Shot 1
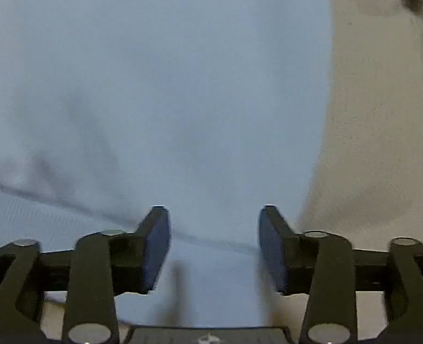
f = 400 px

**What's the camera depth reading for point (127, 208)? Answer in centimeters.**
about 19.8 centimeters

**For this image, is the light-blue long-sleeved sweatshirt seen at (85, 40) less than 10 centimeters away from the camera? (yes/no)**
no

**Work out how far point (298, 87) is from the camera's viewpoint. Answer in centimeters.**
about 21.2 centimeters

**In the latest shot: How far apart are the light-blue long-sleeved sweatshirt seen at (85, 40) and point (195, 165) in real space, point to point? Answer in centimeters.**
about 10.5 centimeters

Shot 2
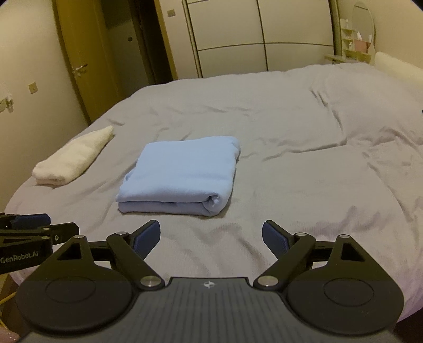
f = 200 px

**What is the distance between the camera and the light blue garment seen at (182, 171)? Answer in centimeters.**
about 36.6 centimeters

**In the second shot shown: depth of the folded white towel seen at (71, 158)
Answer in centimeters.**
about 52.8 centimeters

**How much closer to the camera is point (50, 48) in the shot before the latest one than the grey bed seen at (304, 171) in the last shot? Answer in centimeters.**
14.4 centimeters

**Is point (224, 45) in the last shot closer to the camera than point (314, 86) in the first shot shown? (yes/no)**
no

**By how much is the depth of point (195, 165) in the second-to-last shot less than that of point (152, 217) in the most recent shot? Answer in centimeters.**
13.5 centimeters

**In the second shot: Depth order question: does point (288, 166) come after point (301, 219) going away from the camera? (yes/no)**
yes

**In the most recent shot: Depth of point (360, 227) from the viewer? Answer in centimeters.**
about 24.1 centimeters

